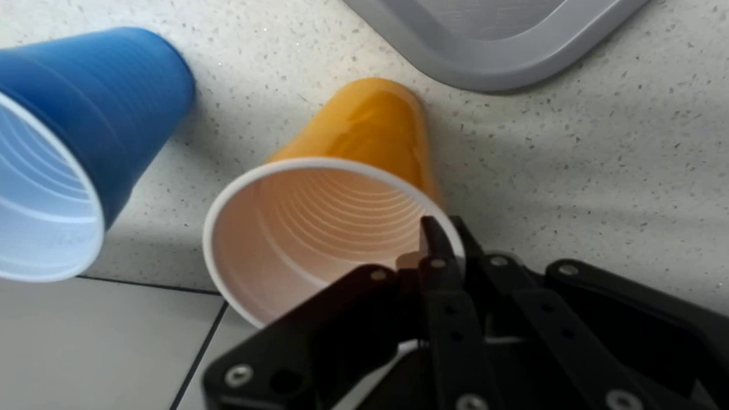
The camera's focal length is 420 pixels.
[request] how far away is pixel (596, 18) from the camera in this shot
[reply] 185 mm
[request] Give me the range from the camera to pixel (273, 75).
[reply] 235 mm
[request] Where along the depth axis is pixel (595, 167), counting from the camera?
[reply] 243 mm
[request] Estimate the distance from the camera to pixel (53, 124).
[reply] 137 mm
[request] Under 100 mm from the camera, pixel (682, 109)?
[reply] No
[request] I need to know if pixel (438, 68) is closer than 500 mm to the camera.
[reply] Yes
[request] What distance separates pixel (34, 257) from the camera?
[reply] 182 mm
[request] Next, the distance between pixel (34, 257) and pixel (596, 18).
[reply] 264 mm
